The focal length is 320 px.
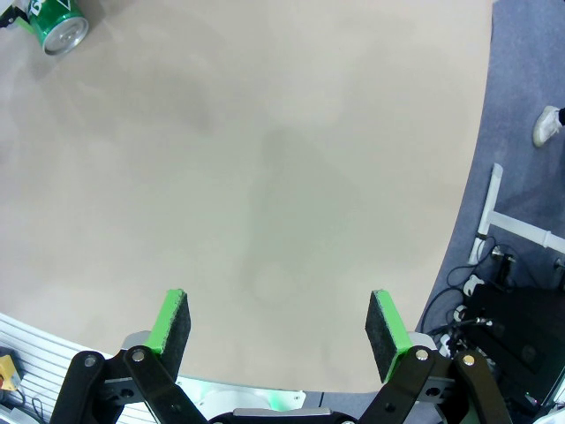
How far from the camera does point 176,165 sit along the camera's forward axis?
0.29 meters

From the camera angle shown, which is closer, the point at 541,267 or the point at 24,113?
the point at 24,113

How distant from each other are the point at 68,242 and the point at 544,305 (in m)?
1.81

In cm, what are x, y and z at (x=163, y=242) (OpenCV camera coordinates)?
(-12.2, 2.5, 30.6)

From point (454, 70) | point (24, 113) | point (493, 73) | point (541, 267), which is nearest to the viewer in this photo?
point (24, 113)

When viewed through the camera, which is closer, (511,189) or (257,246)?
(257,246)

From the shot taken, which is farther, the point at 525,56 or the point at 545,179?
the point at 545,179

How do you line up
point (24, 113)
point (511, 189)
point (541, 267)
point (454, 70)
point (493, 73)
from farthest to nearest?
point (541, 267)
point (511, 189)
point (493, 73)
point (454, 70)
point (24, 113)

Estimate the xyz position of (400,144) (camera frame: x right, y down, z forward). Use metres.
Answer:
(0.123, -0.078, 0.316)

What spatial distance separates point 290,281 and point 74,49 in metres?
0.34

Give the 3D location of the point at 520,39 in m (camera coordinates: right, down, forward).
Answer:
(1.295, -0.978, 1.186)

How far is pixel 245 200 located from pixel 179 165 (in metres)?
0.07

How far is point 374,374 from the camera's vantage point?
0.38 metres

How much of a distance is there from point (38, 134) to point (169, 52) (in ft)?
0.55

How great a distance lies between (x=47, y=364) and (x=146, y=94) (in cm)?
57.1

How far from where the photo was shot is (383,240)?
0.34 meters

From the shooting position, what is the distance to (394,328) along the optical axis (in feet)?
0.33

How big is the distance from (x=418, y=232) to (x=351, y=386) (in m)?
0.22

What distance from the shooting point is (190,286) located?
1.051 ft

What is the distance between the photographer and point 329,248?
331 mm

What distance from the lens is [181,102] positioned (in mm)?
279

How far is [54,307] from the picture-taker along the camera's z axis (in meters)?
0.30

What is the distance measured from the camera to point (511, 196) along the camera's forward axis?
4.496ft
